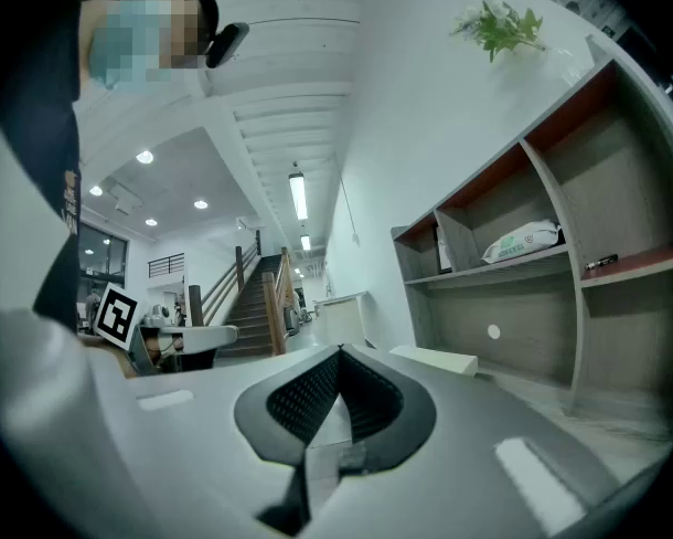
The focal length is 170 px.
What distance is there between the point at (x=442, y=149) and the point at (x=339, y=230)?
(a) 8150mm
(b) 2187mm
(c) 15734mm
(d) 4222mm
b
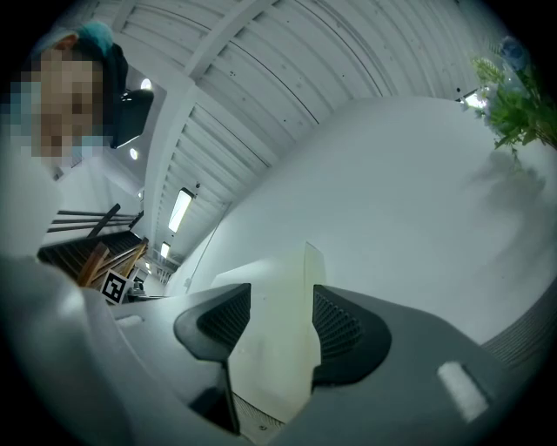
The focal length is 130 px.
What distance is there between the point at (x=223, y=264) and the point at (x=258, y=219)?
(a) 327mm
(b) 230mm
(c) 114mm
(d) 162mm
a
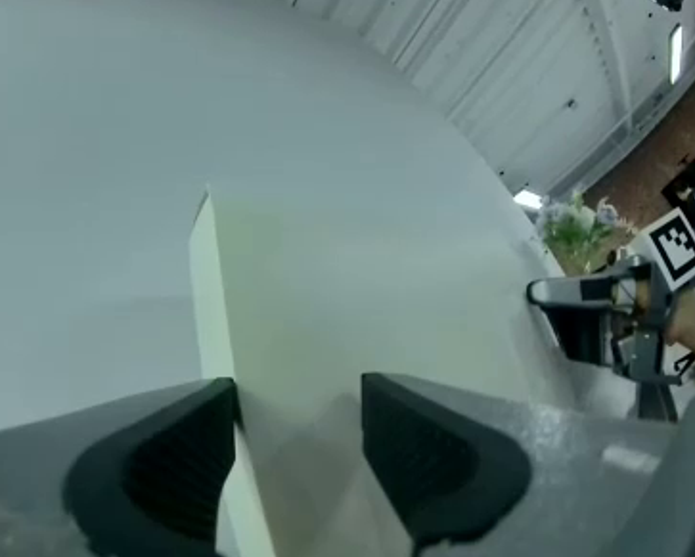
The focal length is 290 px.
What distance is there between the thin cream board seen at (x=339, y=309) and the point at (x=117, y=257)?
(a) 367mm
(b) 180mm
b
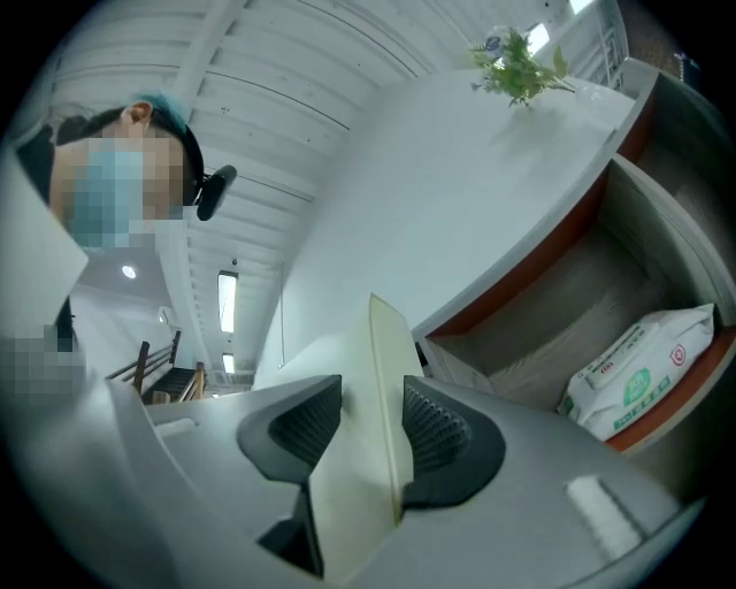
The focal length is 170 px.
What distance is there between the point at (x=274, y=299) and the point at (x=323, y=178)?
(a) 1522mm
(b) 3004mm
a
